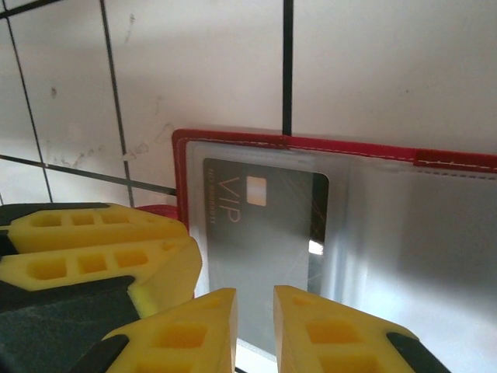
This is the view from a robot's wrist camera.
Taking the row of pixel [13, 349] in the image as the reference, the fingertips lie above it.
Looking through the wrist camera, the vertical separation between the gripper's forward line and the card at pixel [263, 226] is 0.6 centimetres up.
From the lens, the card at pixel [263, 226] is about 12.1 centimetres away.
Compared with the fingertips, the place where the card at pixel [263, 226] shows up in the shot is higher.
